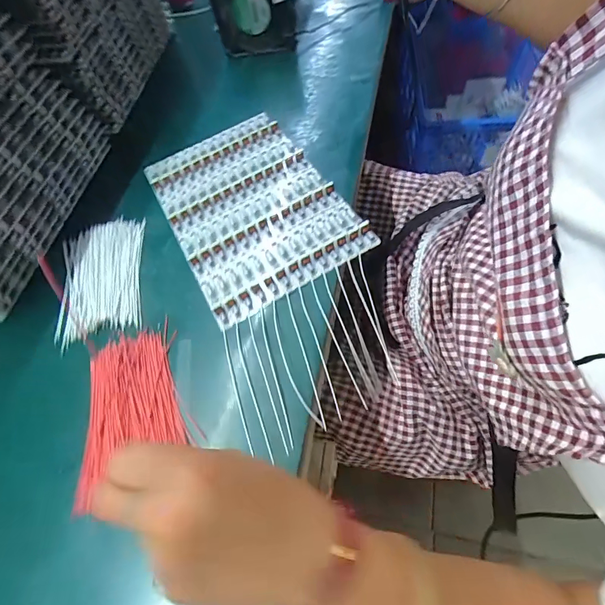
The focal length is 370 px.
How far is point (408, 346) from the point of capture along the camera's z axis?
0.450 metres

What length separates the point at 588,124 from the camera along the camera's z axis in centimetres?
21.3

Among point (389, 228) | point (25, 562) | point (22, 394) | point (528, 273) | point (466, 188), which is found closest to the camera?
point (528, 273)

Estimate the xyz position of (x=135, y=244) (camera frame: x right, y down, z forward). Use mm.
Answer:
(-201, -70, 448)

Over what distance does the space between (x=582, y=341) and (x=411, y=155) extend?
97.2cm

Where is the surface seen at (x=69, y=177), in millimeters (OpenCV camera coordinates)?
(-306, -165, 488)

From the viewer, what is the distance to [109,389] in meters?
0.353

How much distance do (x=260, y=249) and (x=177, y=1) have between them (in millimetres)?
568

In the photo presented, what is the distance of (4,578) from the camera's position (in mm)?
298

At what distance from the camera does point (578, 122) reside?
0.716 feet

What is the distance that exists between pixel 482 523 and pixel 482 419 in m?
0.587

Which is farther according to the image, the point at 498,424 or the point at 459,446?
the point at 459,446

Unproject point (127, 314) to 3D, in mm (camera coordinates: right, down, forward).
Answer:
(-190, 13, 402)

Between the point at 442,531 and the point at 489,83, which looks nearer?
the point at 442,531

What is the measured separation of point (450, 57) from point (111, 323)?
1.472m

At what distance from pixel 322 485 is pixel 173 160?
1.479 feet

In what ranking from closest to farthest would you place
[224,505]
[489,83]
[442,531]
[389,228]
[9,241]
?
[224,505] < [9,241] < [389,228] < [442,531] < [489,83]

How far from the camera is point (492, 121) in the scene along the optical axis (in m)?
0.951

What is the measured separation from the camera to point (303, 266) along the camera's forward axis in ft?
1.305

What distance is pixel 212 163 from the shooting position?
1.649 feet

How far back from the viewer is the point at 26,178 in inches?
16.89

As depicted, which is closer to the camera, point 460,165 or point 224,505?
point 224,505

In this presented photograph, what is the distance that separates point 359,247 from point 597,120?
0.223 m
